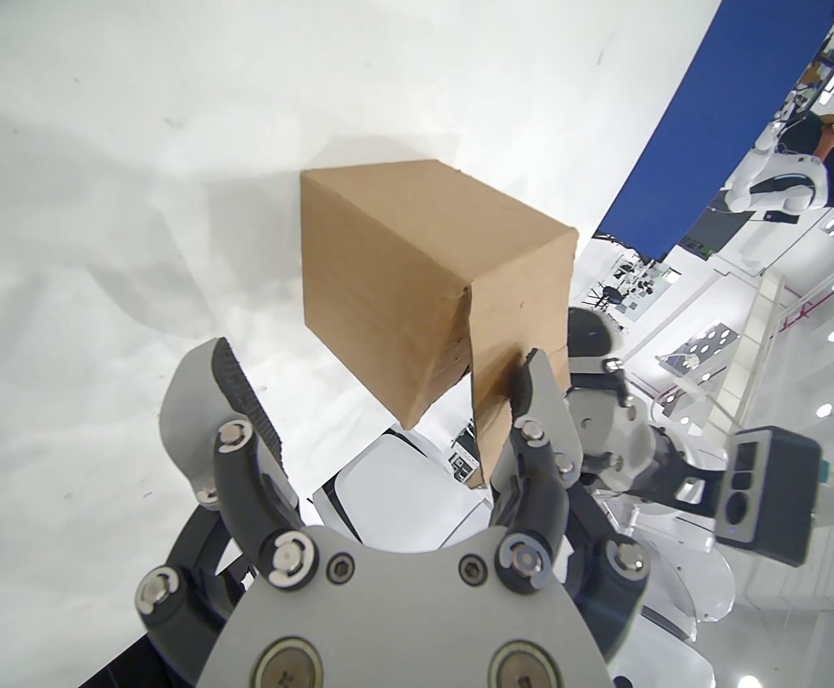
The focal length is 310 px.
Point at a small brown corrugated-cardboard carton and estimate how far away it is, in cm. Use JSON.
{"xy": [432, 275], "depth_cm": 8.8}
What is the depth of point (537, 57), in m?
0.160
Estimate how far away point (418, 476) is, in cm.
51.5
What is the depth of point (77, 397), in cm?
10.4
